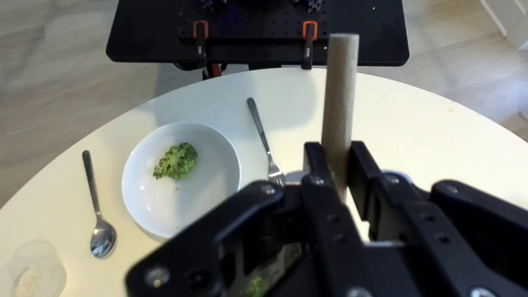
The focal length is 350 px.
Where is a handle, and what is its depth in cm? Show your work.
Position in the image: (85, 153)
Endpoints: (85, 150), (97, 216)
Span in the image = sqrt((97 - 85)^2 + (216 - 150)^2) = 67 px
Actual span: about 11.7 cm
Depth = focal length * actual span / span in the image = 350 * 11.7 / 67 = 61.1 cm
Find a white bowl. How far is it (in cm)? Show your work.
Position in the image: (167, 202)
Endpoints: (127, 208), (227, 139)
Span in the image = sqrt((227 - 127)^2 + (208 - 139)^2) = 121 px
Actual span: about 17.8 cm
Depth = focal length * actual span / span in the image = 350 * 17.8 / 121 = 51.5 cm
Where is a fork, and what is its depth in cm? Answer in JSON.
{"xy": [272, 169], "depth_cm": 57.2}
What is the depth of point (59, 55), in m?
1.61
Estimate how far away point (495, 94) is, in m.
1.50
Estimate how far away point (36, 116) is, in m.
1.47
